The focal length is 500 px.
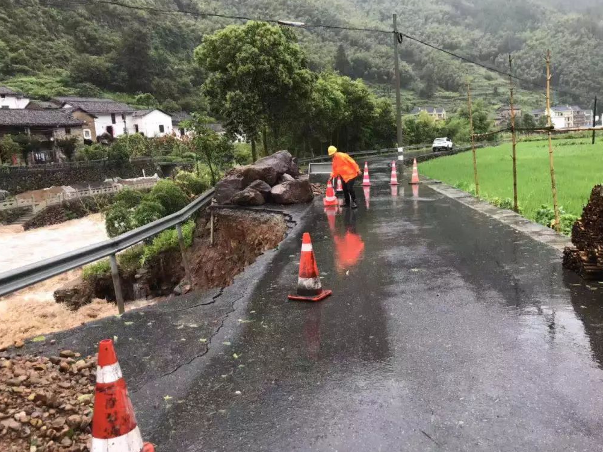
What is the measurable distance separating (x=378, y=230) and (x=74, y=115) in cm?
5906

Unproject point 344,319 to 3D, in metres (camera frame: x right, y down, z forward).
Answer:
(0.45, 0.98, 5.22)

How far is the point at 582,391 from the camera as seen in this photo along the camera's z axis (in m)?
3.54

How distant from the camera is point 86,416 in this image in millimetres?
3525

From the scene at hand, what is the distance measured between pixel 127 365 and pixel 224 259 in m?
8.02

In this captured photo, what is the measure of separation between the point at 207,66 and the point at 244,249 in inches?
535

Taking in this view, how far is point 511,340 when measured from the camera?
176 inches

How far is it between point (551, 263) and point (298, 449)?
17.5 feet

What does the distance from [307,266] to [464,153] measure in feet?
115

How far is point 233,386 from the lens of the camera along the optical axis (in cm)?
389

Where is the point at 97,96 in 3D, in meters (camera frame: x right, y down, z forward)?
(-31.75, -20.13, 77.46)

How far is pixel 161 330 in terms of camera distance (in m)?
5.20

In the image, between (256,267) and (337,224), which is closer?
(256,267)

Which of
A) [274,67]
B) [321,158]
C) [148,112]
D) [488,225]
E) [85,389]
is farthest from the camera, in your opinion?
[148,112]

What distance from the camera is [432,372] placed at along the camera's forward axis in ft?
12.9

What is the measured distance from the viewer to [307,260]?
19.4 feet

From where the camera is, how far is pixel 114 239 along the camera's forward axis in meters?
6.47

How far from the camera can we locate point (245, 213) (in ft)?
43.9

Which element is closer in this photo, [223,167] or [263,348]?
[263,348]

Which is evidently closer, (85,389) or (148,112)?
(85,389)

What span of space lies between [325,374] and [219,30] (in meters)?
21.4

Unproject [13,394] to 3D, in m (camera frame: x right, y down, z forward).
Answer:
(-2.10, 1.23, 3.67)

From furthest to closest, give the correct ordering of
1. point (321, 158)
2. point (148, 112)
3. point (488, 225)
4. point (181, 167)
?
point (148, 112) → point (181, 167) → point (321, 158) → point (488, 225)
